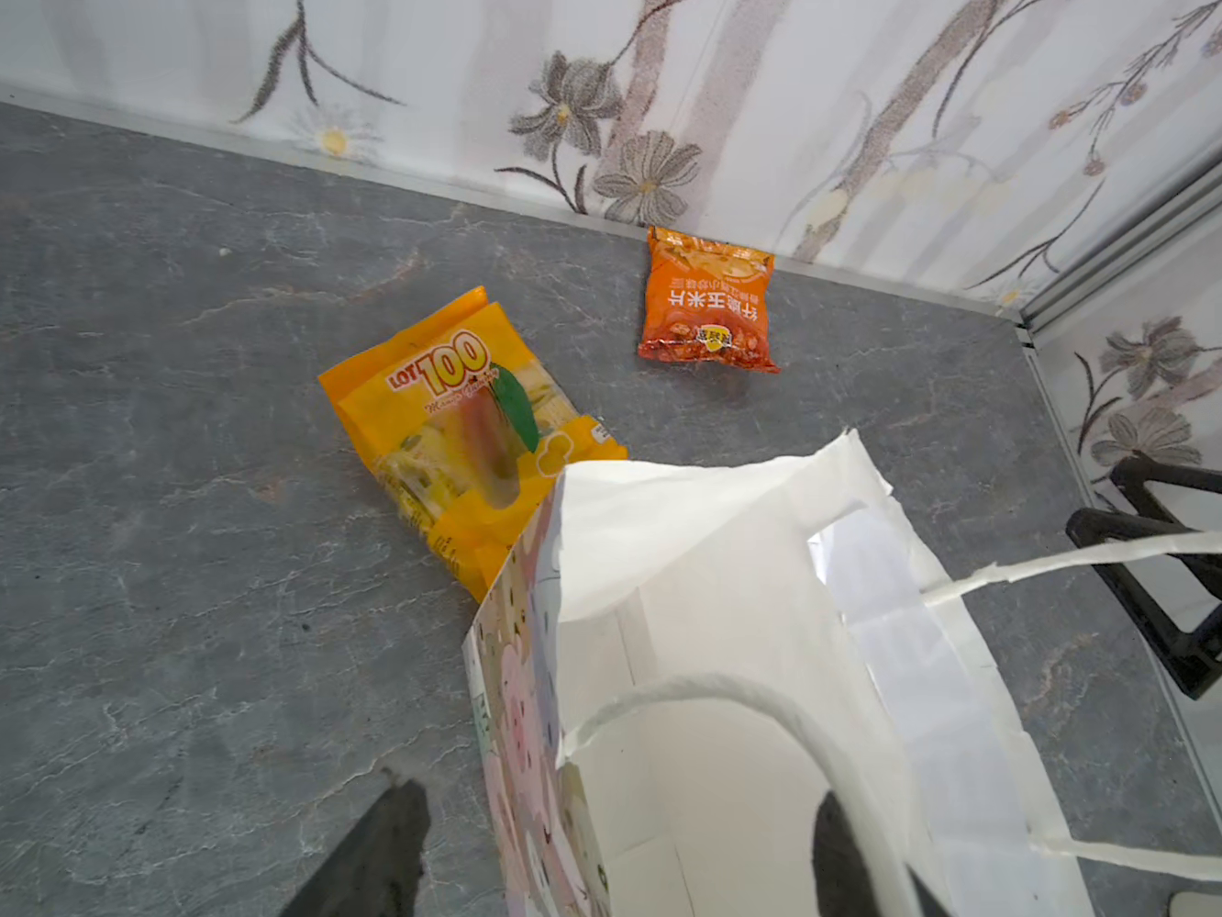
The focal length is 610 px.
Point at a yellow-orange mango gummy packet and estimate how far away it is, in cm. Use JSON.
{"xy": [466, 431], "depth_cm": 39.5}
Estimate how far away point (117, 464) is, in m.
0.373
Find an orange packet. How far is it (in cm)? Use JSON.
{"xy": [705, 278], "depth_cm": 57.7}
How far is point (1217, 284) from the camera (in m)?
0.677
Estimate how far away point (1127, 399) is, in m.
0.759
